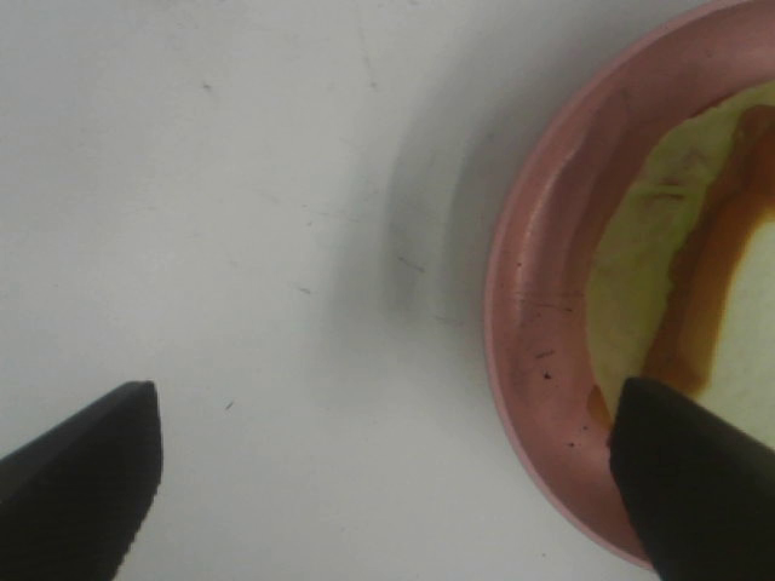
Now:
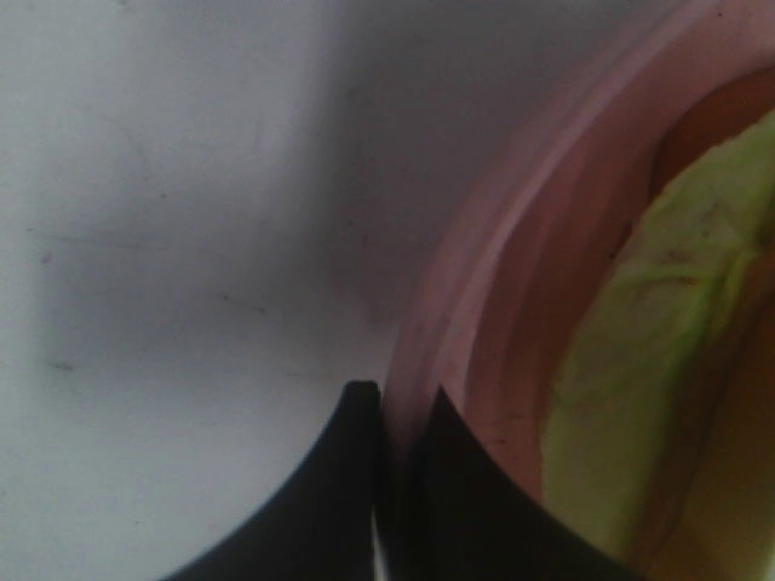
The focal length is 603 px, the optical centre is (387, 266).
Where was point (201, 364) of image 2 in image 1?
[383, 306]
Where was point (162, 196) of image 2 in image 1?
[373, 198]
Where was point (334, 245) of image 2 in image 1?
[470, 236]
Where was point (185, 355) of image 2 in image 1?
[374, 298]
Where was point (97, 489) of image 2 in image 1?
[314, 380]
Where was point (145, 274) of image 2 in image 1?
[358, 243]
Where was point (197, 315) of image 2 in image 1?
[384, 273]
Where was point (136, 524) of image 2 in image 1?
[332, 411]
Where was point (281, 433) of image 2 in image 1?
[427, 363]
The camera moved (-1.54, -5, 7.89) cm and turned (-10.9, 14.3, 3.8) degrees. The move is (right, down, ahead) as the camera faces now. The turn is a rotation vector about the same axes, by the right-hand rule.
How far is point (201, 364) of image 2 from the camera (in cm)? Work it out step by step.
Match in image 1: (383, 306)
Lens distortion: small
With the camera's turn undone = (383, 306) rotated by (10.9, -14.3, -3.8) degrees = (227, 195)
Shift in y = 195 - 364 = -169 px
Pixels from centre = 195 - 266 = -71 px
Depth = (focal length * move down - pixels from centre * move ahead) / shift = (603 * (-5) - (-71) * 7.89) / (-169) = (-3015 - (-560.19)) / (-169) = -2454.81 / (-169) = 14.5 cm
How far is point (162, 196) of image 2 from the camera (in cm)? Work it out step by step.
Match in image 1: (373, 198)
Lens distortion: small
With the camera's turn undone = (373, 198) rotated by (10.9, -14.3, -3.8) degrees = (205, 78)
Shift in y = 78 - 196 = -118 px
Pixels from centre = 78 - 266 = -188 px
Depth = (focal length * move down - pixels from centre * move ahead) / shift = (603 * (-5) - (-188) * 7.89) / (-118) = (-3015 - (-1483.32)) / (-118) = -1531.68 / (-118) = 13.0 cm
